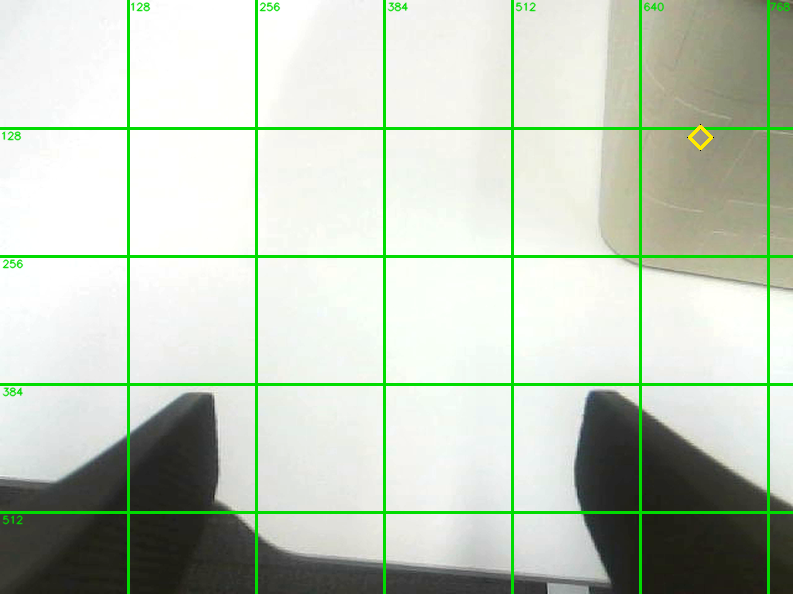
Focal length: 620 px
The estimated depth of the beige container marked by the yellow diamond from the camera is 0.292 m.
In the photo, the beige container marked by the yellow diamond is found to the right of the gripper.
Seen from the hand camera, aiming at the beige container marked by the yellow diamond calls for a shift up.
